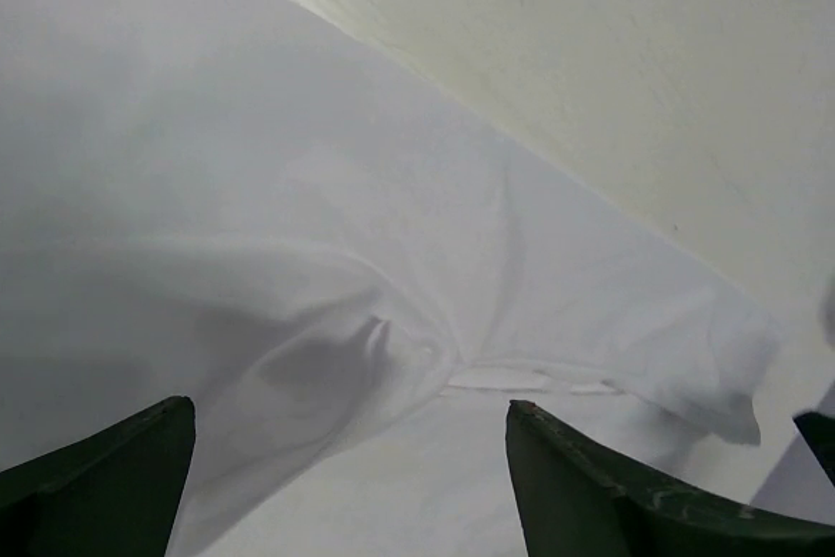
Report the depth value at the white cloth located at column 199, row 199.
Roughly 0.169 meters.

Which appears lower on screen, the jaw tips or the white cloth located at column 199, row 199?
The jaw tips.

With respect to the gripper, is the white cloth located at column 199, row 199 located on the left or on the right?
Left.

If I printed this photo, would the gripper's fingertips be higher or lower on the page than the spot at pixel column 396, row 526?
Higher.

